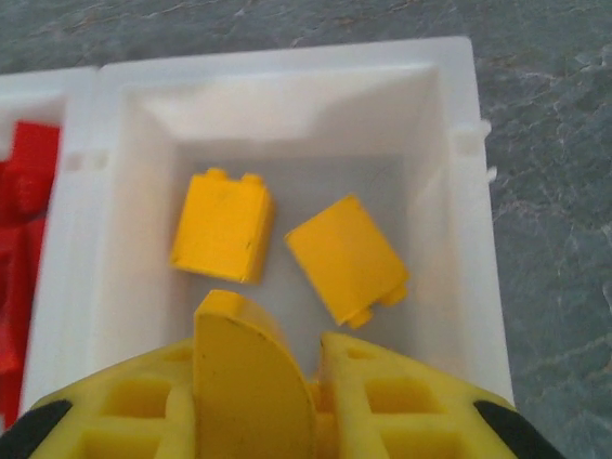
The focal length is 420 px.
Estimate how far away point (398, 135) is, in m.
0.168
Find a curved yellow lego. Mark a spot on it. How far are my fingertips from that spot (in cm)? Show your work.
Where the fingertips would meet: pixel (271, 354), depth: about 9.3 cm
Curved yellow lego: pixel (244, 372), depth: about 6.8 cm
Forward = object depth - fingertip depth = 6.8 - 9.3 = -2.5 cm
Right of the fingertips: about -0.4 cm
Down from the fingertips: about -0.7 cm
Straight-line distance = sqrt(forward^2 + right^2 + down^2) = sqrt((-2.5)^2 + (-0.4)^2 + (-0.7)^2) = 2.6 cm
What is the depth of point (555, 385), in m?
0.165
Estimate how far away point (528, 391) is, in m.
0.166
